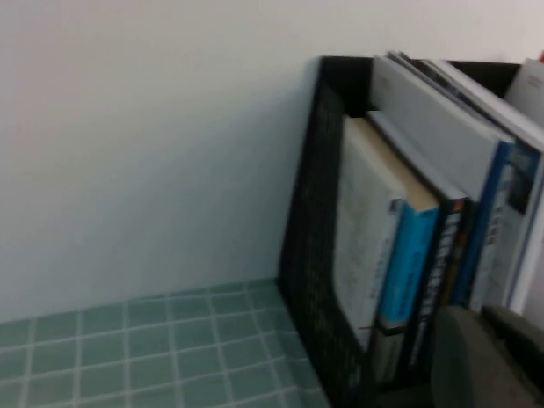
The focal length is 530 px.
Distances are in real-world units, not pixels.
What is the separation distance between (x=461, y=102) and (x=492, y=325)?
0.362 meters

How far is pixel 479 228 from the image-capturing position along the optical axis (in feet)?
1.312

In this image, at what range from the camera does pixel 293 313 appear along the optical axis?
634 mm

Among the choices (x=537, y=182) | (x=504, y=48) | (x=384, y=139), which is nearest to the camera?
(x=537, y=182)

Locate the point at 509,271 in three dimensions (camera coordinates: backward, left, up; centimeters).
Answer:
(-41.8, -18.4, -5.2)

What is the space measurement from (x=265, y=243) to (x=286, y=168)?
0.108 m

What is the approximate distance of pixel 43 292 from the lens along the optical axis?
0.597 metres

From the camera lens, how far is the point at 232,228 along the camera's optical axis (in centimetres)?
64.0

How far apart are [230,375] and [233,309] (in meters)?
0.098

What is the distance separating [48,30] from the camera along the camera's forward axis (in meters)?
0.455

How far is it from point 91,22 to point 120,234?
22.9 cm

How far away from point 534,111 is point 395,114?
199mm

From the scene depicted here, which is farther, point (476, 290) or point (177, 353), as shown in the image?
point (177, 353)

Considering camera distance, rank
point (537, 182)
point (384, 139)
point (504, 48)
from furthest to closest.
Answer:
point (504, 48), point (384, 139), point (537, 182)

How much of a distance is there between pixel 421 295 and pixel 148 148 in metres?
0.302

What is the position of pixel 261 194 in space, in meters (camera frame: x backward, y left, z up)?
(-0.627, 0.012, 0.011)

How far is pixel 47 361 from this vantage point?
1.816ft

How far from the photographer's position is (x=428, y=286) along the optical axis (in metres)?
0.426

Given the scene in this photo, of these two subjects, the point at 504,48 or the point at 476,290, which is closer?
the point at 476,290

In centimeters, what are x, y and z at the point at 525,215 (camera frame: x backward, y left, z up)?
(-38.8, -18.3, -0.9)

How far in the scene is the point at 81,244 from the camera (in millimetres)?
581

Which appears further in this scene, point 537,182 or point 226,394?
point 226,394

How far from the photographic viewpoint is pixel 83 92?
1.622 ft
